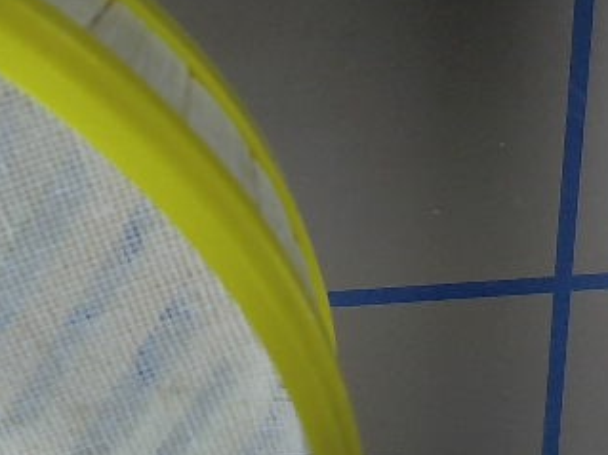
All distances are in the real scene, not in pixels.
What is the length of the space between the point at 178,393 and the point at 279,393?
0.021 meters

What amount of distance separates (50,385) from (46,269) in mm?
24

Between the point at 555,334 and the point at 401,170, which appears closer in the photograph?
the point at 401,170

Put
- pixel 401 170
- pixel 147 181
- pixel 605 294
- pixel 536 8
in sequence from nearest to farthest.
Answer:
pixel 147 181, pixel 536 8, pixel 401 170, pixel 605 294

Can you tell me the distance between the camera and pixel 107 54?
113mm

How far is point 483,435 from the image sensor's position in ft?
1.764

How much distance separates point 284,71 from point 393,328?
16.2 centimetres

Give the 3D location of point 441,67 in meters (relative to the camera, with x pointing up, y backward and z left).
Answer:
(0.082, -0.447, -0.070)

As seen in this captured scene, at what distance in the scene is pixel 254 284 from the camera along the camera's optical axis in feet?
0.400

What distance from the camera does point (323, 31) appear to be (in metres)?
0.436

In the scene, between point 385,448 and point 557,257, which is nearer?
point 557,257

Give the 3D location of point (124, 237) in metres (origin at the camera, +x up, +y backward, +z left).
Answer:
(-0.002, -0.155, 0.032)

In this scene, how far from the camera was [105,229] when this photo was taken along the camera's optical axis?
15.4 cm

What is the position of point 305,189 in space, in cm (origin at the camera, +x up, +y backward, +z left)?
(2.0, -46.8, -0.1)

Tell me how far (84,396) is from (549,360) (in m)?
0.400

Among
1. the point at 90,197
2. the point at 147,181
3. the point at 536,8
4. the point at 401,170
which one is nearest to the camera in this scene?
the point at 147,181

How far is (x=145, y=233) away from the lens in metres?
0.154

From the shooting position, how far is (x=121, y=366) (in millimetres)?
166

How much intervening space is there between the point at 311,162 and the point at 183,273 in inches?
12.20

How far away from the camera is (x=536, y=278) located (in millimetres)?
499

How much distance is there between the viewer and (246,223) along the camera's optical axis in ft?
0.398

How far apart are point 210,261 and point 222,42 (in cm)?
33.2

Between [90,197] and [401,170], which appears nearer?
[90,197]
